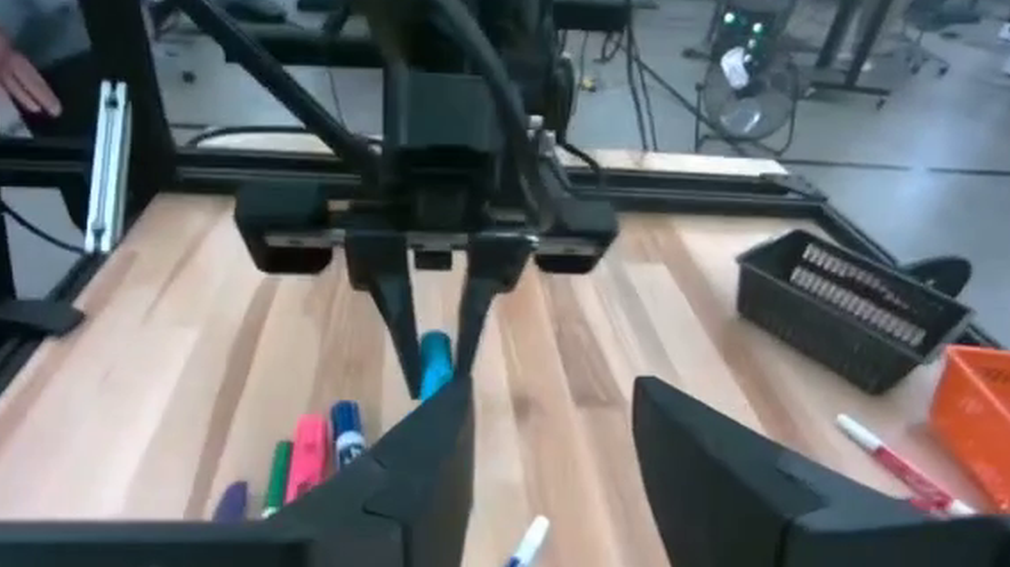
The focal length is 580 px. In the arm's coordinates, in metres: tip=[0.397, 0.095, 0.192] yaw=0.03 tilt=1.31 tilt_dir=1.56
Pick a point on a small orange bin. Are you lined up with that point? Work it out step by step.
Small orange bin: pixel (971, 415)
Going straight down, the gripper lands: below the picture
Offset right in the picture ~ 0.328 m
Offset up in the picture ~ 0.183 m
Picture right, in the arm's axes = (cos(yaw), sin(yaw)) = (cos(0.03), sin(0.03)) = (1.000, 0.030)
Picture up, in the arm's axes = (-sin(yaw), cos(yaw)) = (-0.030, 1.000)
Move = offset right * picture right + offset up * picture up = 0.328 * (1.000, 0.030) + 0.183 * (-0.030, 1.000) = (0.323, 0.193) m
New position = tip + move = (0.397, 0.095) + (0.323, 0.193) = (0.720, 0.288) m
Distance to move = sqrt(0.323**2 + 0.193**2) = 0.376 m
Lined up (within 0.02 m)? 0.376 >= 0.02, so no
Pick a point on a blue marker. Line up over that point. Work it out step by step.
Blue marker: pixel (344, 411)
Going straight down, the gripper lands: below the picture
Offset right in the picture ~ -0.079 m
Offset up in the picture ~ 0.169 m
Picture right, in the arm's axes = (cos(yaw), sin(yaw)) = (cos(0.03), sin(0.03)) = (1.000, 0.030)
Picture up, in the arm's axes = (-sin(yaw), cos(yaw)) = (-0.030, 1.000)
Move = offset right * picture right + offset up * picture up = -0.079 * (1.000, 0.030) + 0.169 * (-0.030, 1.000) = (-0.084, 0.167) m
New position = tip + move = (0.397, 0.095) + (-0.084, 0.167) = (0.313, 0.262) m
Distance to move = sqrt((-0.084)**2 + 0.167**2) = 0.187 m
Lined up before moving (within 0.02 m)? 0.187 >= 0.02, so no
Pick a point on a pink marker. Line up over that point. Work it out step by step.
Pink marker: pixel (936, 498)
Going straight down, the gripper lands: below the picture
Offset right in the picture ~ 0.293 m
Offset up in the picture ~ 0.139 m
Picture right, in the arm's axes = (cos(yaw), sin(yaw)) = (cos(0.03), sin(0.03)) = (1.000, 0.030)
Picture up, in the arm's axes = (-sin(yaw), cos(yaw)) = (-0.030, 1.000)
Move = offset right * picture right + offset up * picture up = 0.293 * (1.000, 0.030) + 0.139 * (-0.030, 1.000) = (0.289, 0.148) m
New position = tip + move = (0.397, 0.095) + (0.289, 0.148) = (0.686, 0.243) m
Distance to move = sqrt(0.289**2 + 0.148**2) = 0.325 m
Lined up before moving (within 0.02 m)? 0.325 >= 0.02, so no
